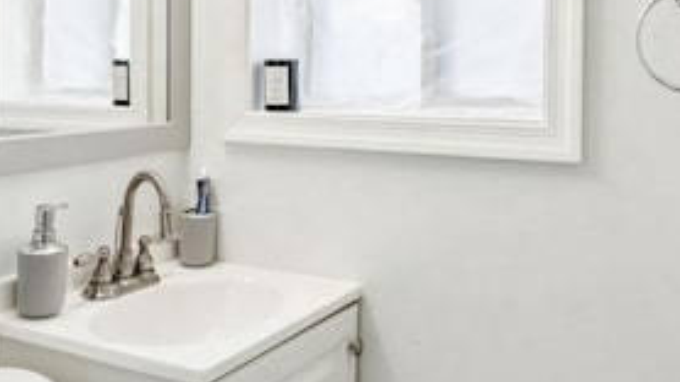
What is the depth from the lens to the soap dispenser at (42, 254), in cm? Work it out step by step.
Edges: (47, 202), (39, 320)
Real size across the line of sight ≈ 22.6 cm
Size in the image = √((47 - 39)² + (320 - 202)²) = 118 px
Focal length ≈ 720 px
Depth = focal length × real size / size in the image = 720 × 22.6 / 118 = 137.9 cm
